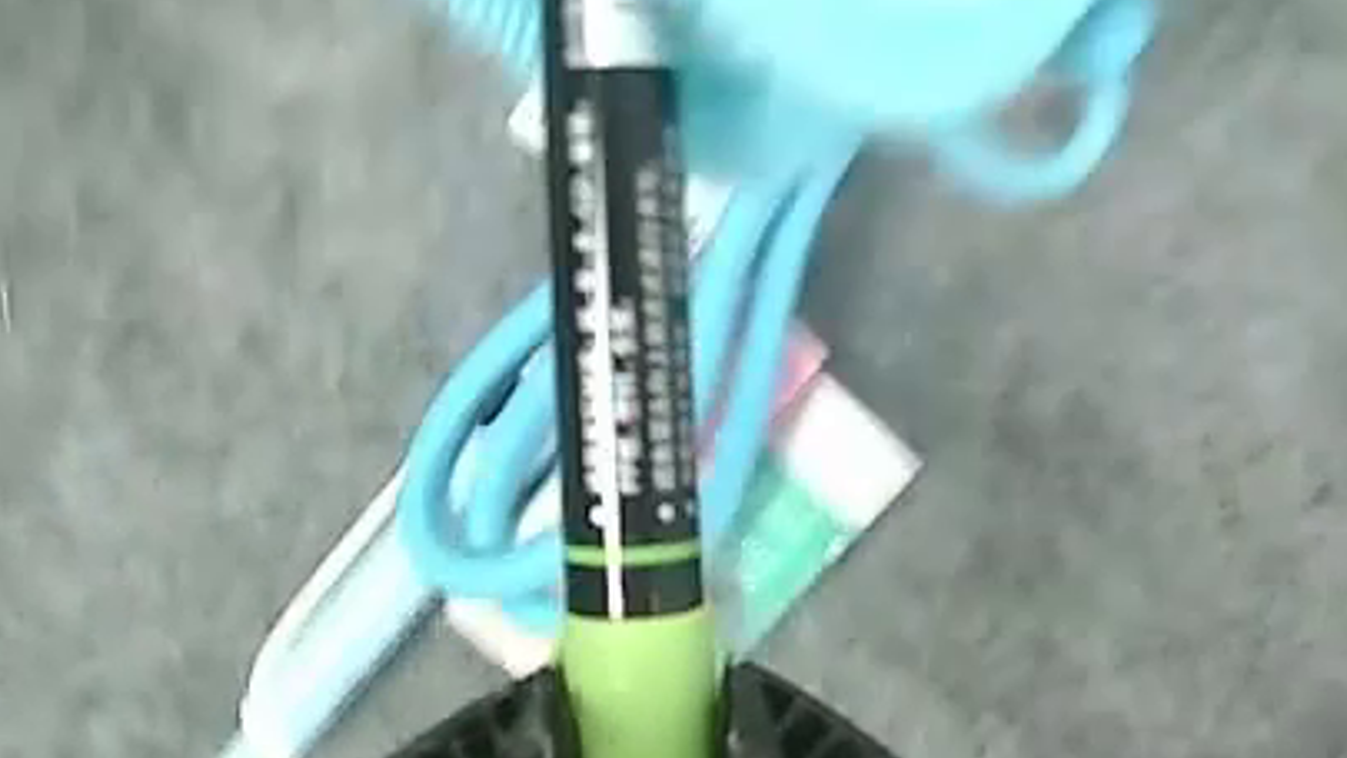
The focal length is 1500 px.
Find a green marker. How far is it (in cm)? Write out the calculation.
Location: (636, 646)
Edge pixels: (562, 488), (698, 484)
Span in pixels = sqrt((698 - 562)^2 + (488 - 484)^2) = 136 px
Real span: about 1.2 cm
Distance = focal length * real span / span in pixels = 1500 * 1.2 / 136 = 13.2 cm
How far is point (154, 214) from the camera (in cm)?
19.8
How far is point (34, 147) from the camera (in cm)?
19.5
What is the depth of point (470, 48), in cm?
19.7
